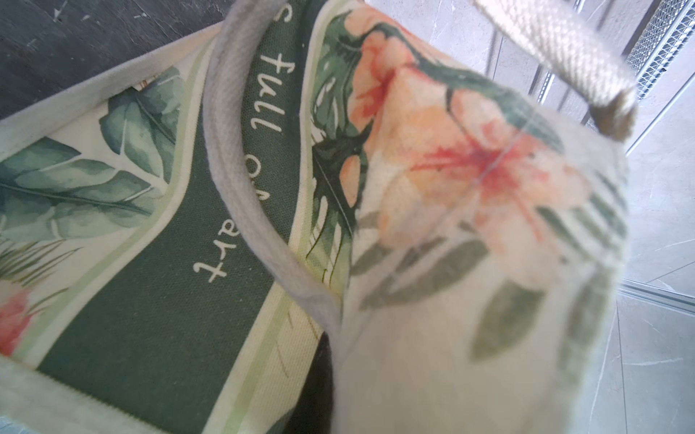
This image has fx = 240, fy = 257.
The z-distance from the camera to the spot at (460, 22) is 411 mm.
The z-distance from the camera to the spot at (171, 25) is 182 mm.
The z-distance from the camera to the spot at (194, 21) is 196 mm.
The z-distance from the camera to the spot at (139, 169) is 151 mm.
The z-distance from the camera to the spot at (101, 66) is 154 mm.
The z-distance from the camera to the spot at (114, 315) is 102 mm.
